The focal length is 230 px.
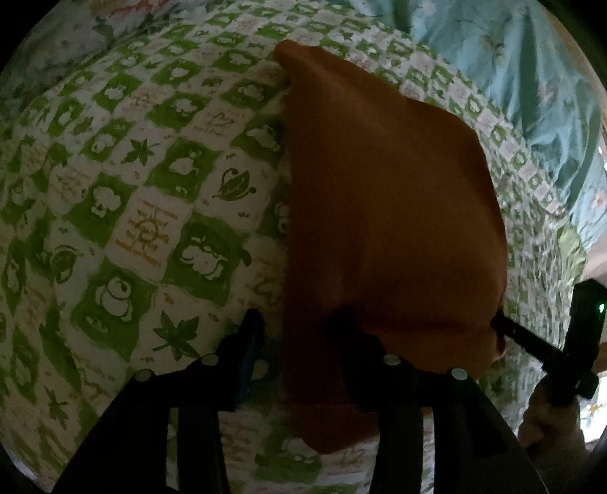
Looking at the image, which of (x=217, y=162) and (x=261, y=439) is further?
(x=217, y=162)

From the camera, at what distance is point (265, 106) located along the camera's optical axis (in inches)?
6.64

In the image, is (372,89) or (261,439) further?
(372,89)

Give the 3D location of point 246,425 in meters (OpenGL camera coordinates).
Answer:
(-0.029, -0.093, -0.102)

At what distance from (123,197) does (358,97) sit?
18.7cm

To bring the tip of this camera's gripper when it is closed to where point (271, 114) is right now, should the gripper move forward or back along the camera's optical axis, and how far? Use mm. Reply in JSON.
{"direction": "forward", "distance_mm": 37}

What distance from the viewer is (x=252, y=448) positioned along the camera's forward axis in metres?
0.097

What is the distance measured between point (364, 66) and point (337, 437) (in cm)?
36.8

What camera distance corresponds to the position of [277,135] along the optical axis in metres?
0.162

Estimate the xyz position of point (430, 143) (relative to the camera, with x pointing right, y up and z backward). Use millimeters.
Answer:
(121, 102, -172)

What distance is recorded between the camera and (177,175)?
5.12 inches

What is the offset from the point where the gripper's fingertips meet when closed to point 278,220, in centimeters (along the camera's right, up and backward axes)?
(-1.2, 5.6, -1.2)

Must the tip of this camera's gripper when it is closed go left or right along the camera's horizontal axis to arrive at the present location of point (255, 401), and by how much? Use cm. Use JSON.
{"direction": "left", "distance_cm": 2.3}

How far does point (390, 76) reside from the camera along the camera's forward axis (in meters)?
0.227

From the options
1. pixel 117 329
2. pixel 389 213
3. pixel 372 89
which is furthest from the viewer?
pixel 372 89

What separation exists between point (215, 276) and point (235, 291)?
0.045 feet

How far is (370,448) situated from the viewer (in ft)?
0.379

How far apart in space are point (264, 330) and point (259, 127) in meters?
0.144

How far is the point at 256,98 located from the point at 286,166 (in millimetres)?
81

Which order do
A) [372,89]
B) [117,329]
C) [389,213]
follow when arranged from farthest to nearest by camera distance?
[372,89]
[389,213]
[117,329]

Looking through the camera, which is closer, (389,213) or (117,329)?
(117,329)

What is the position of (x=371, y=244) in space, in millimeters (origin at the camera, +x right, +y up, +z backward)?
(40, 6, -124)

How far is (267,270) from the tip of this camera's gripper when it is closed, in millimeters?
31

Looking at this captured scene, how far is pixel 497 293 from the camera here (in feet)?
0.465

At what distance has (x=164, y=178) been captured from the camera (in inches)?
4.99

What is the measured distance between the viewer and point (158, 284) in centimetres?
10.9

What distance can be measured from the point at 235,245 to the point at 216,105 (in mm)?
124
